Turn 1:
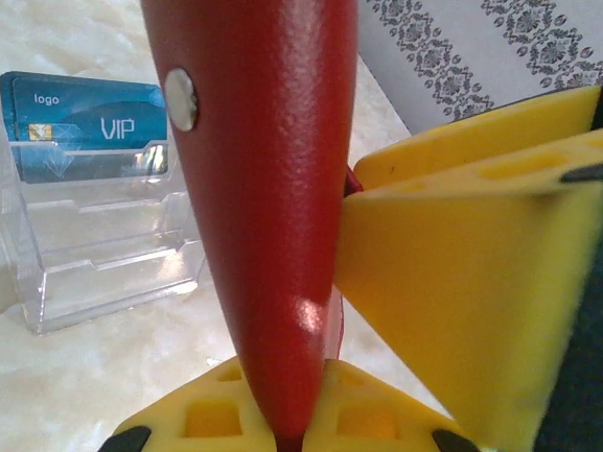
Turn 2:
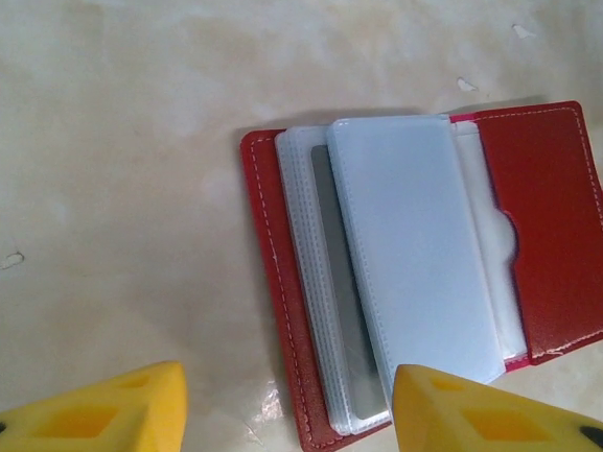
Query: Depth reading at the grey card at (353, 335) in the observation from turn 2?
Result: Roughly 0.132 m.
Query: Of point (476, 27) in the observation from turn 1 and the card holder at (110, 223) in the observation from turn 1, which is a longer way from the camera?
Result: Point (476, 27) in the observation from turn 1 is further.
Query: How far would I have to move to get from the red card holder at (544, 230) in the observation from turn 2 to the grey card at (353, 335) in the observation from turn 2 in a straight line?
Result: Best guess: 0.098 m.
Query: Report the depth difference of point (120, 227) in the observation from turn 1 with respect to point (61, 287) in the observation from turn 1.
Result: 0.042 m behind.
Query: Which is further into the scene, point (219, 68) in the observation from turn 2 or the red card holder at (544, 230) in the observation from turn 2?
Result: It would be the red card holder at (544, 230) in the observation from turn 2.
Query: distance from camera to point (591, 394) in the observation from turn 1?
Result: Around 0.044 m.
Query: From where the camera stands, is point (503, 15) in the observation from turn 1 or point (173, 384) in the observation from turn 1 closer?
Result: Point (173, 384) in the observation from turn 1 is closer to the camera.
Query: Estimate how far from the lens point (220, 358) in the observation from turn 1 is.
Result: About 0.270 m from the camera.
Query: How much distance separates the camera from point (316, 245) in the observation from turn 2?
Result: Approximately 0.129 m.
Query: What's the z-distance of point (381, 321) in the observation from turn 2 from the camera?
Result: Estimated at 0.126 m.
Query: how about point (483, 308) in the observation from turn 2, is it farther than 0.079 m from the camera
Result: Yes
